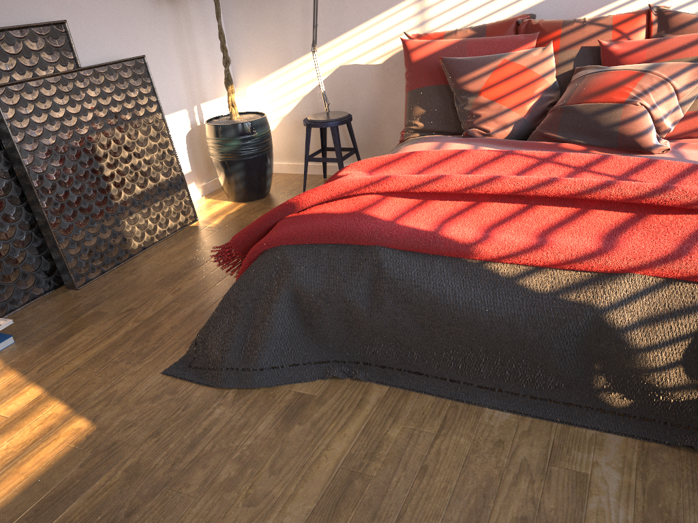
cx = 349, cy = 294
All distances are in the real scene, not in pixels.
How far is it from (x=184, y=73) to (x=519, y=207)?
2886mm

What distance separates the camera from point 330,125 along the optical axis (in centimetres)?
394

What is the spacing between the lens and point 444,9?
12.2ft

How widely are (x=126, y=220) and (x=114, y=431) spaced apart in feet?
5.50

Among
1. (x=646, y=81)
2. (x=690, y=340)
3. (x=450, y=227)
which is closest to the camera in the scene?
(x=690, y=340)

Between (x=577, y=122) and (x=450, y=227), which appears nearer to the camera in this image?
(x=450, y=227)

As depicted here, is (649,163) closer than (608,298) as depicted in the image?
No

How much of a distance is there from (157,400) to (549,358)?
4.47ft

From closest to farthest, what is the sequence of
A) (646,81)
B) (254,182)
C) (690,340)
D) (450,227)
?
(690,340) < (450,227) < (646,81) < (254,182)

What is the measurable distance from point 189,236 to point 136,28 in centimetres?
130

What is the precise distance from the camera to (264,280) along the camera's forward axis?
2.22m

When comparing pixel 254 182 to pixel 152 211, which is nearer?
pixel 152 211

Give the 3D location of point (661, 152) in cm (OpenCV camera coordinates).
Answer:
(133, -61, 256)

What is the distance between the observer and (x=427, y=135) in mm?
3291

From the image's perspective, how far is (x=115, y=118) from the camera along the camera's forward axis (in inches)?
131

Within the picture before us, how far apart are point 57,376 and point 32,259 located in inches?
36.2

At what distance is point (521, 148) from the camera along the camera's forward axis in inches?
111

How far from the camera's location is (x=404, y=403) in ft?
6.69

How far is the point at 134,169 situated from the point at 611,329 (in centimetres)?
274

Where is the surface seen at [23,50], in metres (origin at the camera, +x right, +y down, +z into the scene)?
(-1.57, -1.18, 2.91)

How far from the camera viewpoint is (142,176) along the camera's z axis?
138 inches

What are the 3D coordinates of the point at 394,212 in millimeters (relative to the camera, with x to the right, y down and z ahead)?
(162, -293, 2160)

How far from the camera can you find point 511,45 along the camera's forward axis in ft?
10.7
